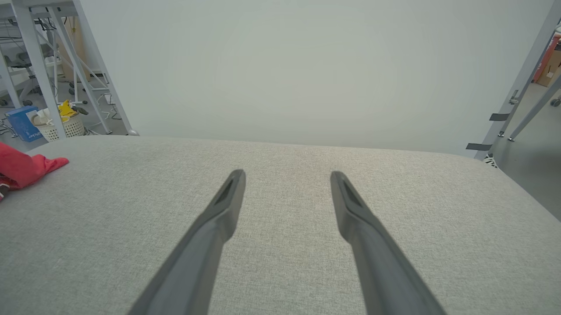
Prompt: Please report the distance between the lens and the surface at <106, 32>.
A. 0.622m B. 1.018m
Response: A. 0.622m

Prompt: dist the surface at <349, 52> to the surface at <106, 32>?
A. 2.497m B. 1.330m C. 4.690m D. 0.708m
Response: D. 0.708m

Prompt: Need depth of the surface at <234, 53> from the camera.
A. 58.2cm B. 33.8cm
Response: A. 58.2cm

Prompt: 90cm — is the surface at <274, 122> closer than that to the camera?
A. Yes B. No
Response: A. Yes

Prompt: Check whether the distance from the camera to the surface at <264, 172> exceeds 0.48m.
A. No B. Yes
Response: A. No

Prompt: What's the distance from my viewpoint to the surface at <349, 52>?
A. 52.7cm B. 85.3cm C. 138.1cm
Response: A. 52.7cm

